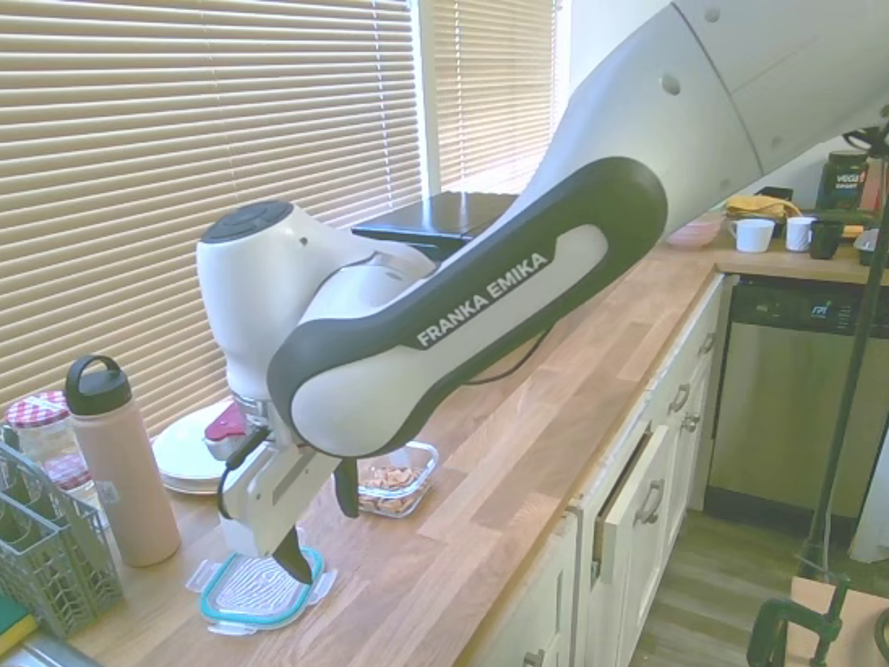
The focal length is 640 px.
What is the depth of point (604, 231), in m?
0.322
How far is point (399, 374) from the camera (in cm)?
36.4
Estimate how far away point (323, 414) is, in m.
0.373
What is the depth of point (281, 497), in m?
0.525
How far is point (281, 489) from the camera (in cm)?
52.7
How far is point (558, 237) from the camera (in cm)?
32.6
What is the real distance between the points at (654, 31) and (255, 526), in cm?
42.1
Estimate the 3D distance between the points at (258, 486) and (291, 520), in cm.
6.6
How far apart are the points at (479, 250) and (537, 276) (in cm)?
3.4
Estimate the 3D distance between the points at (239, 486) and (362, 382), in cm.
18.2
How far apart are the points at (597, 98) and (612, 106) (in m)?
0.013
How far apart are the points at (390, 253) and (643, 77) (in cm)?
19.9
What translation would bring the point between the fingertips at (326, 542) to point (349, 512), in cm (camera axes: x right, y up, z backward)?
2.0, 2.7, -2.3
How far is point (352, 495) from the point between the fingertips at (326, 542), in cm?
5.4
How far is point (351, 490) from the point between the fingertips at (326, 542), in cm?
5.8
